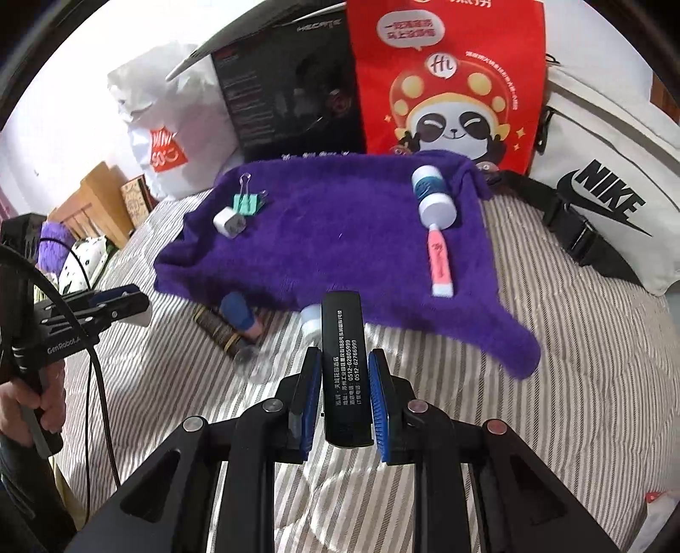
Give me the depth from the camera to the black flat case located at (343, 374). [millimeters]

112

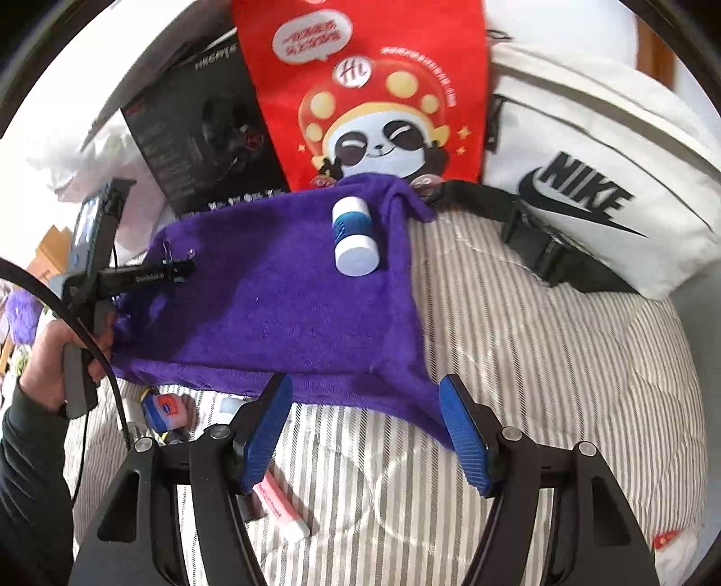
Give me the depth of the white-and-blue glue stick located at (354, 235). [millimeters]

223

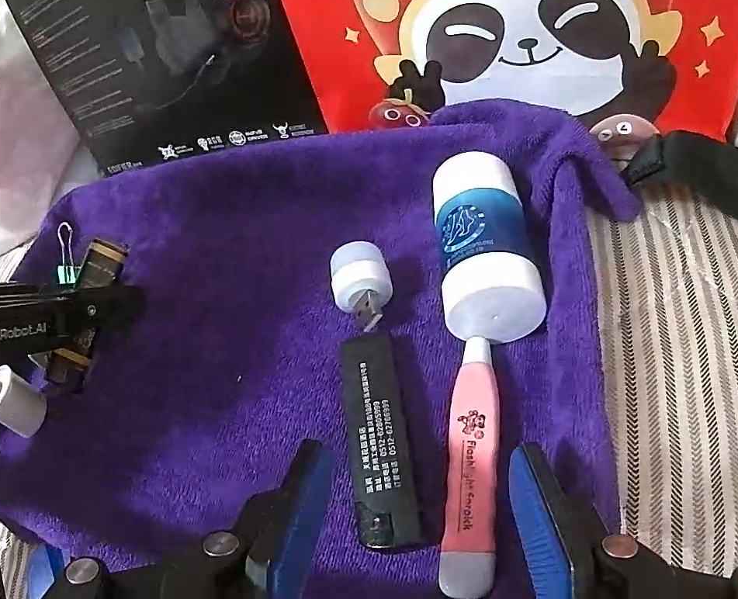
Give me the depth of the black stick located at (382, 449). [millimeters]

147

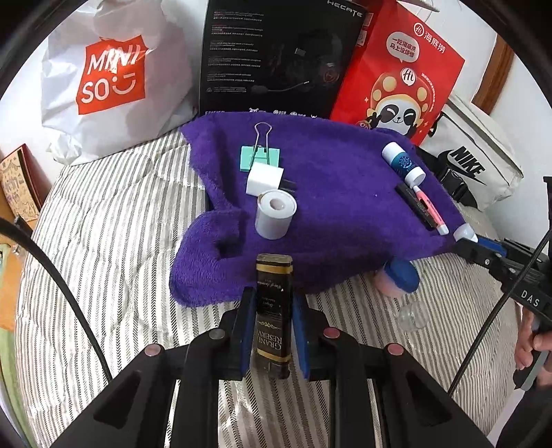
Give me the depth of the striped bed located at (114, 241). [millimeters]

152

